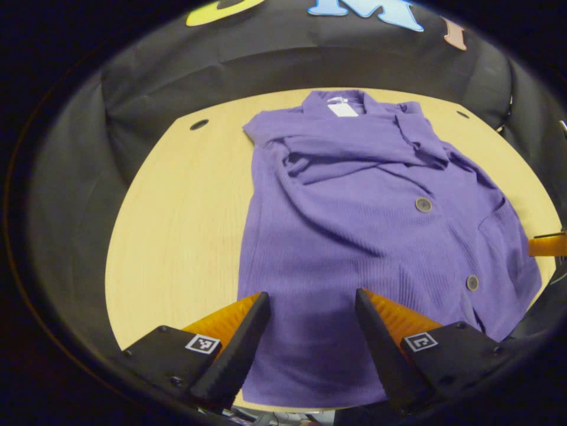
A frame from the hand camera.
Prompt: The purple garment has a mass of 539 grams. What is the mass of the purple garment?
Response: 539 grams

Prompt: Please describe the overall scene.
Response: A purple buttoned garment lies on a light wooden table, with one sleeve folded across its upper part. Two gripper fingers with orange parts and square markers extend into the view from below. Black material surrounds the table, and colourful letters are visible at the top.

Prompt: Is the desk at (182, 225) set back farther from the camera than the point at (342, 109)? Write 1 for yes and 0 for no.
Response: 0

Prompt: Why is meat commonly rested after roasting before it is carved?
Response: Resting helps the meat retain more of its juices when it is carved.

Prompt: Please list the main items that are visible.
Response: A garment, a table, gripper fingers, dark fabric and colourful letters.

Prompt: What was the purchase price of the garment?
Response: The purchase price cannot be determined from the photo.

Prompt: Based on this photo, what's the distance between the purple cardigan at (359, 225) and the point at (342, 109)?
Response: 32.0 cm

